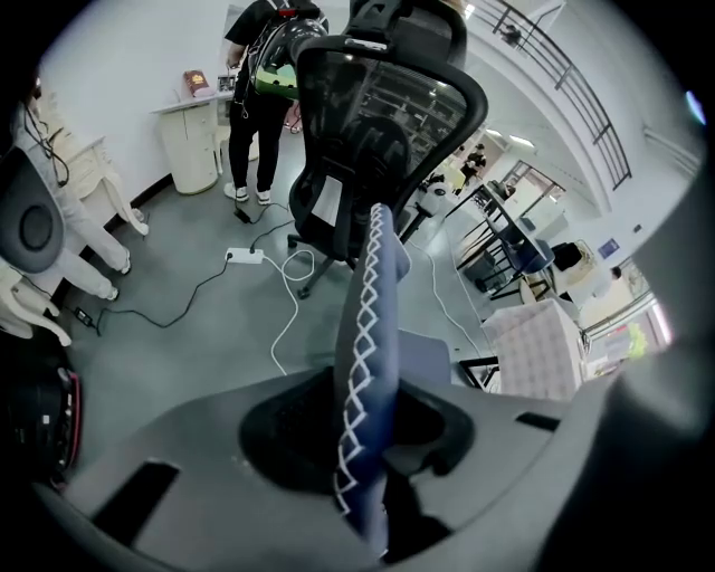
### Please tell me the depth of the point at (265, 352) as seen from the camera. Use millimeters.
About 706 mm

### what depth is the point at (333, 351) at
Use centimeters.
About 81.8 cm

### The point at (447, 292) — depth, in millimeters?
About 1362 mm

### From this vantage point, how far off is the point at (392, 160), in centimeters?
About 34.9 cm

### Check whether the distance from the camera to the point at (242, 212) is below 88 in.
Yes

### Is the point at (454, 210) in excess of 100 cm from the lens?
Yes

